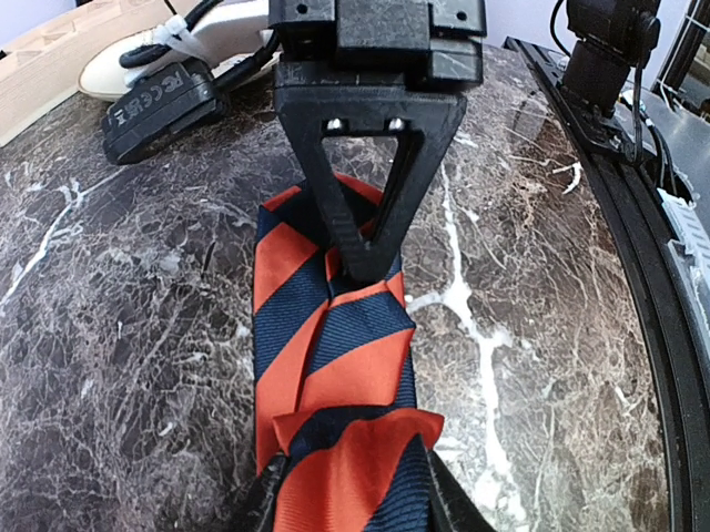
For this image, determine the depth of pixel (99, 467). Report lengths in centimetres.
10.6 cm
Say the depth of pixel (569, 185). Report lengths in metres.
0.232 m
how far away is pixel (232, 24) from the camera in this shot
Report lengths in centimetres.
10.8 cm
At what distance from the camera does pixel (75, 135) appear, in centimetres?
22.8 cm
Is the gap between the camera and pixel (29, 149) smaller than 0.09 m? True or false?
false
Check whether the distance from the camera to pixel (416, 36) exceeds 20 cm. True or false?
false
